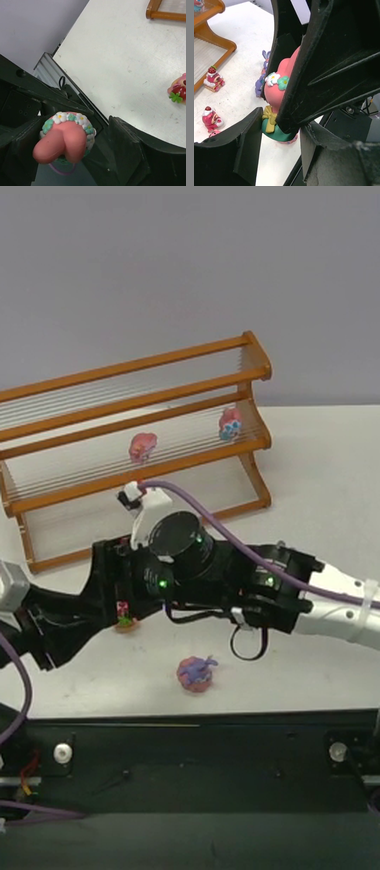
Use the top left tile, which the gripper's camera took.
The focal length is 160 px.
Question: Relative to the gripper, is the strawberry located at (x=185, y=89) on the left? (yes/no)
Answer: No

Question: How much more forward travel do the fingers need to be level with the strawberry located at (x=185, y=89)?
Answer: 113 millimetres

